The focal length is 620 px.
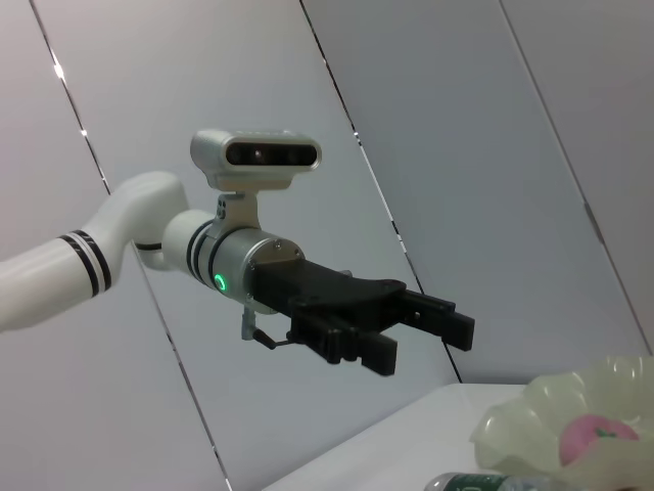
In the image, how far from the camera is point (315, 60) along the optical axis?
3.363 feet

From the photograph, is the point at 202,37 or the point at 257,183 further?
the point at 202,37

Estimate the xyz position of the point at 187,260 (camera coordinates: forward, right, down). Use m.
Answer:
(0.486, -0.115, 0.010)

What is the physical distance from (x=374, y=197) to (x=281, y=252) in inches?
23.25

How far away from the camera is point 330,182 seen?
1004 mm

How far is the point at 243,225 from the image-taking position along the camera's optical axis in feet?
1.562

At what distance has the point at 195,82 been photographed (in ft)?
3.113

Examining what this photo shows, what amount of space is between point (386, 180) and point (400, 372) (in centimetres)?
31.1

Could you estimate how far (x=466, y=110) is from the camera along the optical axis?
0.775 meters

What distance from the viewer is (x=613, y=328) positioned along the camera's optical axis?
0.698 metres

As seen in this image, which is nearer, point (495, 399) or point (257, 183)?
point (257, 183)

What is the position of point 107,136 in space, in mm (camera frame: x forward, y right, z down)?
(893, -323, -158)

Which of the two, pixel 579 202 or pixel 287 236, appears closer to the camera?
pixel 579 202

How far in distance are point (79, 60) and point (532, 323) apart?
728 millimetres

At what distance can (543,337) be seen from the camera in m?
0.807

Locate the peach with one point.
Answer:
[591, 435]

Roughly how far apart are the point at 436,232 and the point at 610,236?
0.308m

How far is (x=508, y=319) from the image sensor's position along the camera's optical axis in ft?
2.814
